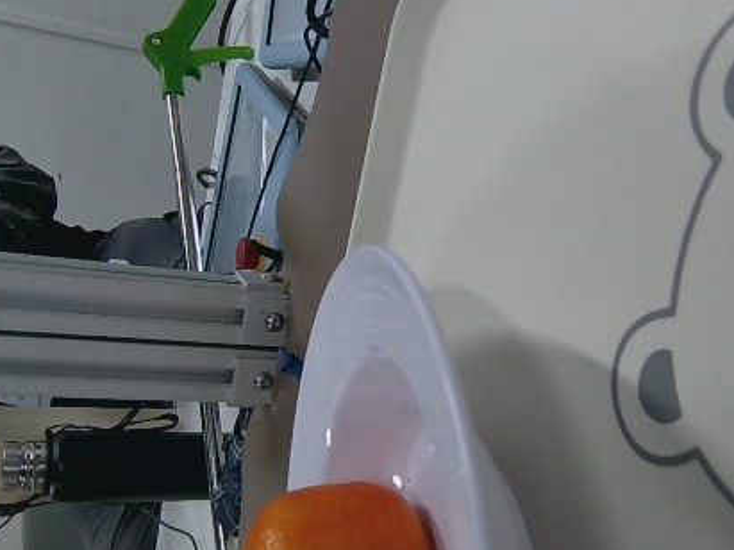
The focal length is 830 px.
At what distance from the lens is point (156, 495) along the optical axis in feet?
2.77

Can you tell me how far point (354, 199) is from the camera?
0.36 metres

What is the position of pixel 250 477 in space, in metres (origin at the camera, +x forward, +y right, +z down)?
(0.464, -0.065, 0.114)

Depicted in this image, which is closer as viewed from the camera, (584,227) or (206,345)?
(584,227)

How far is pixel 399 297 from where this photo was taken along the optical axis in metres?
0.21

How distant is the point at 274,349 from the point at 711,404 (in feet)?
0.95

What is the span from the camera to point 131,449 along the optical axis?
0.83 meters

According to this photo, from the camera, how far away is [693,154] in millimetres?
184

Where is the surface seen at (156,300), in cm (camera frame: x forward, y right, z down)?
(40.7, -10.2, 1.3)

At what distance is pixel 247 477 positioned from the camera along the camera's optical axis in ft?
1.53

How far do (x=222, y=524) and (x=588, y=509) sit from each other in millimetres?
631

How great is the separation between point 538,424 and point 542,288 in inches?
1.50

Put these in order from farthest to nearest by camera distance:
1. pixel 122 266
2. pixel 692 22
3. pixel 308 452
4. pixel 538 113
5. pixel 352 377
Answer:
pixel 122 266
pixel 308 452
pixel 352 377
pixel 538 113
pixel 692 22

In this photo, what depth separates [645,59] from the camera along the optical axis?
0.20 meters

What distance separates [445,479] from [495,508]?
5.6 centimetres

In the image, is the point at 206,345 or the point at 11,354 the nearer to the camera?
the point at 11,354

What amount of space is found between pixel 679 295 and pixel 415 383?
71 mm

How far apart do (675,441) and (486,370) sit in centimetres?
8.2

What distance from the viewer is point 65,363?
397 millimetres

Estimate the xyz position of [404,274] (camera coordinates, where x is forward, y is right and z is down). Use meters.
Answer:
(0.201, 0.009, 0.000)

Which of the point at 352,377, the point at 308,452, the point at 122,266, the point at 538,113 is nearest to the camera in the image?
the point at 538,113

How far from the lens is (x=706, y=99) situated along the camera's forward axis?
0.599 feet
